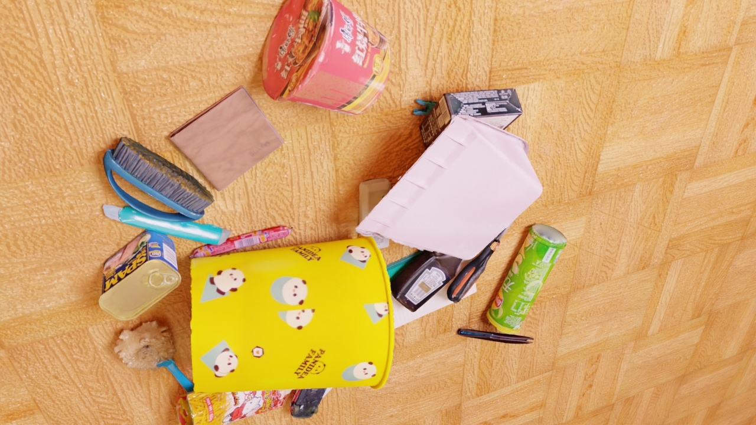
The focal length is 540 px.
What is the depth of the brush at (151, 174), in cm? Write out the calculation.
Opposite edges: (104, 153), (203, 216)
Physical size across the view ≈ 14.8 cm
Size in the image = √((203 - 104)² + (216 - 153)²) = 117 px
Depth = focal length · physical size / size in the image = 540 · 14.8 / 117 = 68.3 cm
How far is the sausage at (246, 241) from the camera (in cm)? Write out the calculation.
Opposite edges: (189, 255), (292, 228)
Physical size across the view ≈ 15.6 cm
Size in the image = √((292 - 189)² + (255 - 228)²) = 106 px
Depth = focal length · physical size / size in the image = 540 · 15.6 / 106 = 79.5 cm
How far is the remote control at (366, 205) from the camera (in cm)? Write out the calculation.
Opposite edges: (379, 178), (379, 248)
Physical size across the view ≈ 11.1 cm
Size in the image = 248 - 178 = 70 px
Depth = focal length · physical size / size in the image = 540 · 11.1 / 70 = 85.6 cm
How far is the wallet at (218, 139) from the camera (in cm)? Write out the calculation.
Opposite edges: (192, 162), (262, 111)
Physical size across the view ≈ 11.4 cm
Size in the image = √((262 - 192)² + (162 - 111)²) = 87 px
Depth = focal length · physical size / size in the image = 540 · 11.4 / 87 = 70.8 cm
